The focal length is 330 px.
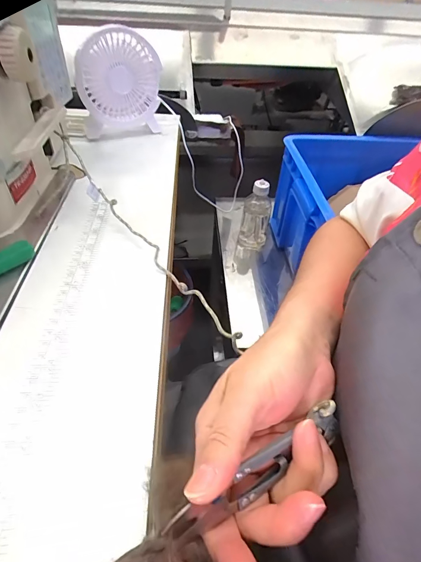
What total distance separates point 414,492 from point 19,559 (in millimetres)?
180

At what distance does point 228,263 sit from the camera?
691 millimetres

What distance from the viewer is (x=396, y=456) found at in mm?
138

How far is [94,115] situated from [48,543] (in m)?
0.474

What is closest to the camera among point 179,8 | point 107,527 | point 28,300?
point 107,527

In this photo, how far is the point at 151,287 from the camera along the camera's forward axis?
0.987 feet

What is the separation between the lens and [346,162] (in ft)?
2.453

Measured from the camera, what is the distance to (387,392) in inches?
5.96

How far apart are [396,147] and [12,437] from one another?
33.69 inches

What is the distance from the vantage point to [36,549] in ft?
0.541

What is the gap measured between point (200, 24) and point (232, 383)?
3.013 ft

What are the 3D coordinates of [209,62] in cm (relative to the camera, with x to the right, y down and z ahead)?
(-0.3, -51.1, 78.5)

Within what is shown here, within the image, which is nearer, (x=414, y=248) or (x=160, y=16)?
(x=414, y=248)

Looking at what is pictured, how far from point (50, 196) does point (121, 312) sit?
164 millimetres

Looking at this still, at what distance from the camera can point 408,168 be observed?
26.6 centimetres

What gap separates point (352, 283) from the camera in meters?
0.214

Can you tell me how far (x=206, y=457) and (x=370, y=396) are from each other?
3.22 inches

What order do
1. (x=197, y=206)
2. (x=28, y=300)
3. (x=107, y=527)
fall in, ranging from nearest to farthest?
(x=107, y=527), (x=28, y=300), (x=197, y=206)

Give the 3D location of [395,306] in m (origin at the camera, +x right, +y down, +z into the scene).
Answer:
(0.093, 0.013, 0.168)

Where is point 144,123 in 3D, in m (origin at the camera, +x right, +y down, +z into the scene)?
(-0.101, -0.240, 0.512)

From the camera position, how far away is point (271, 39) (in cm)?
86.8

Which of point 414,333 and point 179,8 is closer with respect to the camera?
point 414,333

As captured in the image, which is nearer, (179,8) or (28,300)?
(28,300)
